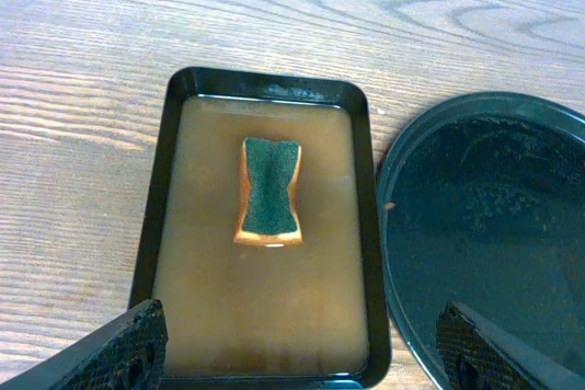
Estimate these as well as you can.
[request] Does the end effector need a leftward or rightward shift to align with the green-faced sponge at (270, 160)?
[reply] left
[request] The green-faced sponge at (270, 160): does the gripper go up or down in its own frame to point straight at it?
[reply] down
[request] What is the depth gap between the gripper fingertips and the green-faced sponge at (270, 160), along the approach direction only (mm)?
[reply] 222 mm
